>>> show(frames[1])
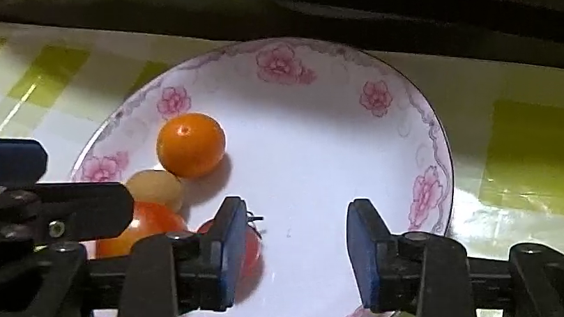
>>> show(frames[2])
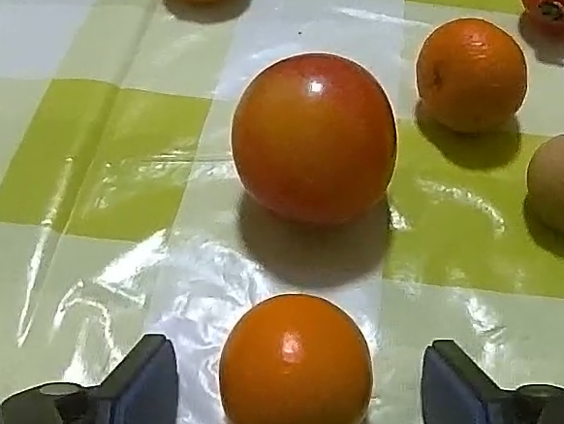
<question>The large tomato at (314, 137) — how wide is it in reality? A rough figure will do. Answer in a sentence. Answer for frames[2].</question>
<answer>The real-world width of the large tomato at (314, 137) is close to 0.04 m.</answer>
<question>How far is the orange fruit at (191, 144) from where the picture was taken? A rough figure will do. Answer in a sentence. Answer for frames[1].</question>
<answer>Along the camera's viewing axis, the orange fruit at (191, 144) is 0.25 m out.</answer>
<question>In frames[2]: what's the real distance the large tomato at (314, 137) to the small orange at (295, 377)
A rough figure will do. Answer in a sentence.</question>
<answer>The actual distance between the large tomato at (314, 137) and the small orange at (295, 377) is close to 0.06 m.</answer>
